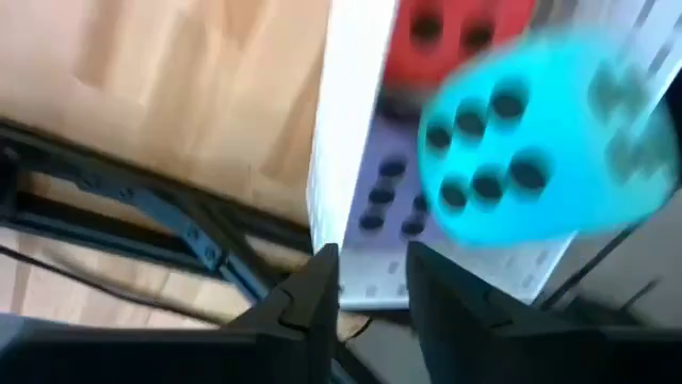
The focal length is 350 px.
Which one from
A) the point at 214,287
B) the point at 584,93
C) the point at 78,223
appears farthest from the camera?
the point at 214,287

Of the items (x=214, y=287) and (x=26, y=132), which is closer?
(x=26, y=132)

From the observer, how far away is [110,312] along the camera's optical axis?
323mm

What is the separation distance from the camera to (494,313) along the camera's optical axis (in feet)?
0.206

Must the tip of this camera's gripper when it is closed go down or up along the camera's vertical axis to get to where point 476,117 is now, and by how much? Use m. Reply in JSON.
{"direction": "up", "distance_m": 0.051}

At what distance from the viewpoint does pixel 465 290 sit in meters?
0.072

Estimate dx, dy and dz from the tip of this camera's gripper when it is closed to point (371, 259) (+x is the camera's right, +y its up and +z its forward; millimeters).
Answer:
(7, -21, 107)

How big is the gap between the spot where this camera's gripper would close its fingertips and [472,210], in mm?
63

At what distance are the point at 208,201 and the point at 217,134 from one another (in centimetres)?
5.1

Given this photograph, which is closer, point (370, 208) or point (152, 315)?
point (370, 208)

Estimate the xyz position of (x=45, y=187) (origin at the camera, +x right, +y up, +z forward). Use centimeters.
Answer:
(-21.9, 0.6, 25.0)

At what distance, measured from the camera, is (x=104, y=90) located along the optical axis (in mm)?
225

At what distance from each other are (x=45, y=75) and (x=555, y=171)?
0.945ft

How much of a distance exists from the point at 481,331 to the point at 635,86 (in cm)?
12.8

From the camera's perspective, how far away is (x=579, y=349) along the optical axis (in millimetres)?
40

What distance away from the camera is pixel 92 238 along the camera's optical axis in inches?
10.17

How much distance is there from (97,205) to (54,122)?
0.218 ft

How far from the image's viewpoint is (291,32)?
0.745ft

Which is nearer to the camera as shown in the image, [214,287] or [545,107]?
[545,107]

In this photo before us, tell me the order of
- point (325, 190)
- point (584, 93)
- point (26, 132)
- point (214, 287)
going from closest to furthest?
point (584, 93) → point (325, 190) → point (26, 132) → point (214, 287)

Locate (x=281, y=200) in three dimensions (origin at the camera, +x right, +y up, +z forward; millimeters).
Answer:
(-53, -4, 293)

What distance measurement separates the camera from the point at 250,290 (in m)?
0.224

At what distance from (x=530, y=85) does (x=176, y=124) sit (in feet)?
0.731

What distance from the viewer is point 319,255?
3.68 inches

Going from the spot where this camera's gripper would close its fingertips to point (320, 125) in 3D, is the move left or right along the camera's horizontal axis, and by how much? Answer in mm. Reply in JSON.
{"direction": "left", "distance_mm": 26}

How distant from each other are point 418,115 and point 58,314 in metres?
0.366

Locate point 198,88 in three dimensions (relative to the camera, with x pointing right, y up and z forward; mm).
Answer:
(-99, 73, 235)
